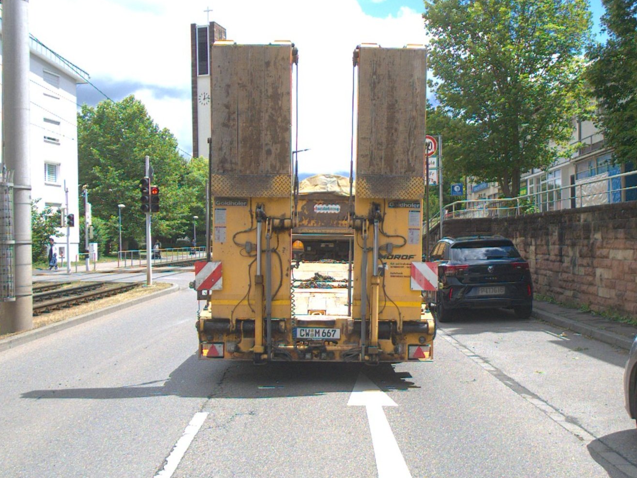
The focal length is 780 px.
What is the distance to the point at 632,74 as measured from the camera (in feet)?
62.6

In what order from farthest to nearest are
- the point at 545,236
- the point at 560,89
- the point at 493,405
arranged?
the point at 560,89 > the point at 545,236 > the point at 493,405

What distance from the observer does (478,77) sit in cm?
2604

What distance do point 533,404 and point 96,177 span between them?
65.4 meters

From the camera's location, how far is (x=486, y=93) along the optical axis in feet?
76.1

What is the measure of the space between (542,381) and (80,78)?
5125 centimetres

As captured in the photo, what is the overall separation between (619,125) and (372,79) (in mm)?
12881

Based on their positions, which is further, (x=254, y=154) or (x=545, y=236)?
(x=545, y=236)

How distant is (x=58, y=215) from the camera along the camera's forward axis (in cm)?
4521

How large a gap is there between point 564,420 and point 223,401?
10.4 feet

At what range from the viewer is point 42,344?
11.5 metres

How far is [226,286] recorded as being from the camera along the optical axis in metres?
8.32

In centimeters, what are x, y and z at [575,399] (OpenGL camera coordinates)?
(249, -147, -747)

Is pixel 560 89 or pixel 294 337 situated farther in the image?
pixel 560 89

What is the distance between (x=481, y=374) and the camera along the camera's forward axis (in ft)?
29.6

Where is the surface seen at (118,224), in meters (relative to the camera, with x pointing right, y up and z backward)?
(-16.29, 1.18, -64.00)

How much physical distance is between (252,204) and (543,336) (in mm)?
5918

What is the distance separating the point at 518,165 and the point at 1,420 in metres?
20.9

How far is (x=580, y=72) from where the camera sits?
23727 mm

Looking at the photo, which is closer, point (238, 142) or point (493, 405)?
point (493, 405)

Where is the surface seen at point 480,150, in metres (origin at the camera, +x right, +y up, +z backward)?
(5.19, 2.71, -24.89)

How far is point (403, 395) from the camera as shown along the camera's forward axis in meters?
7.85

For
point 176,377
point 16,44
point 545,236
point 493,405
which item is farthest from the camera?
point 545,236
